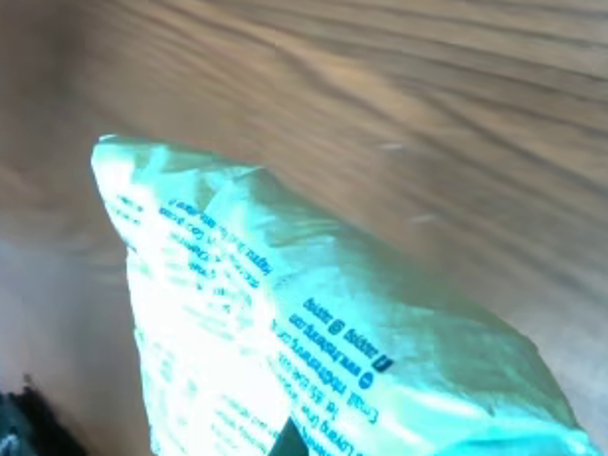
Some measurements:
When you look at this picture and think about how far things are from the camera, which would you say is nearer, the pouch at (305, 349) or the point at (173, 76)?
Closer: the pouch at (305, 349)
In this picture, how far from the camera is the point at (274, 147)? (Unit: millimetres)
That's 272 millimeters.
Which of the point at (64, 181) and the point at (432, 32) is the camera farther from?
That would be the point at (64, 181).
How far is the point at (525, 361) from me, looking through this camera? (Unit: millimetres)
The camera is 77 millimeters from the point at (525, 361).
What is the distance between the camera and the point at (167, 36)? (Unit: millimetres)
Approximately 311 millimeters.
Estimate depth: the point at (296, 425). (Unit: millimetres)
Its depth is about 80 millimeters.
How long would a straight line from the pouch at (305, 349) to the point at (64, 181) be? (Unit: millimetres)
388 millimeters
